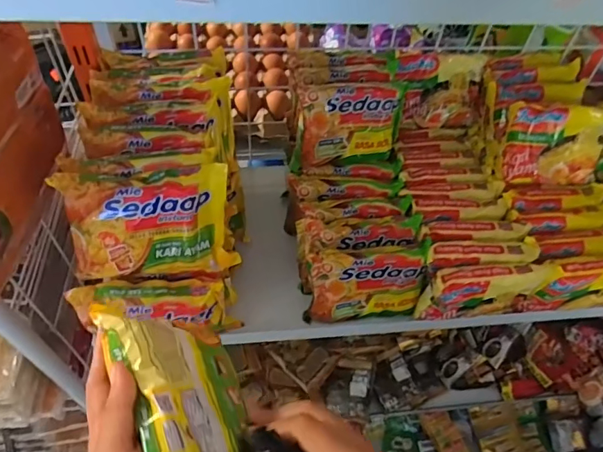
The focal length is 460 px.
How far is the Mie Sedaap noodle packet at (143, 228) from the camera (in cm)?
44.3
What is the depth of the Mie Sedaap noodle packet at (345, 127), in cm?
56.3
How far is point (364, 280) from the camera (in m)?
0.516
